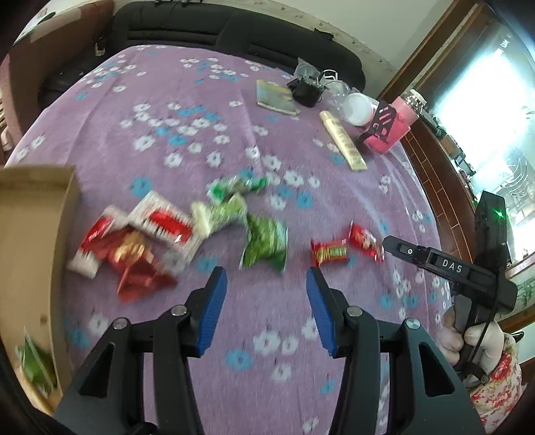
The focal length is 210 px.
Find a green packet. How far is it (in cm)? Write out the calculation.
Pixel: (266, 233)
Edge pixels: (247, 241), (287, 247)
Size in pixels = sqrt((287 - 247)^2 + (247 - 241)^2) = 40 px
Real size: about 3.6 cm
Depth = focal length * real size / size in pixels = 210 * 3.6 / 40 = 18.9 cm
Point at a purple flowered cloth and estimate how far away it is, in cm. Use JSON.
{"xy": [166, 119], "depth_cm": 23.3}
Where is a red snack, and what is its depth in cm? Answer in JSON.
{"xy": [361, 239], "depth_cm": 24.5}
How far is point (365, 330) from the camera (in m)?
0.06
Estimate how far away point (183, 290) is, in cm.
15.8
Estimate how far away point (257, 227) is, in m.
0.18
